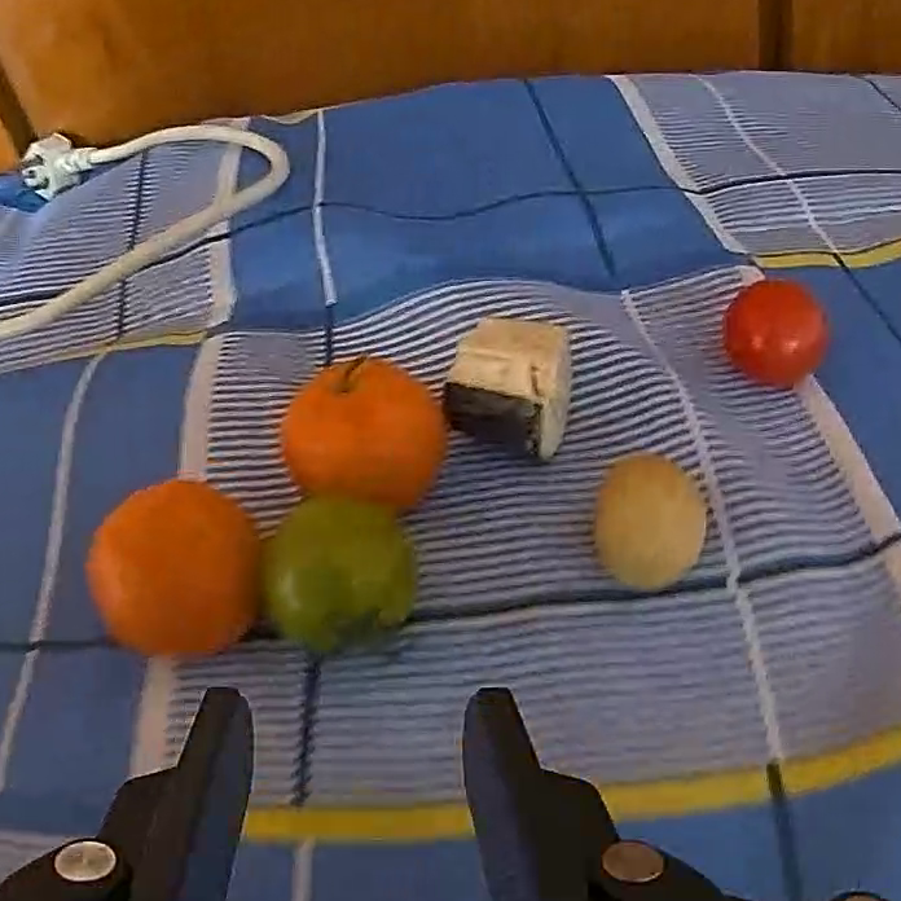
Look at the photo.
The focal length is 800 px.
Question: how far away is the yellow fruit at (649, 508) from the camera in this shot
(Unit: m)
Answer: roughly 0.155 metres

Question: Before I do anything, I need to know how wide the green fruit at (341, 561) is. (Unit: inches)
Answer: roughly 1.2 inches

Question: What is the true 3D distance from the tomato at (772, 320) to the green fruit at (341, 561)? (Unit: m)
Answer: roughly 0.124 metres

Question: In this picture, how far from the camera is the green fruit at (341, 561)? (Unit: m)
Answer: roughly 0.159 metres

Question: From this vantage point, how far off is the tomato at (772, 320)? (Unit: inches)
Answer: roughly 7.0 inches

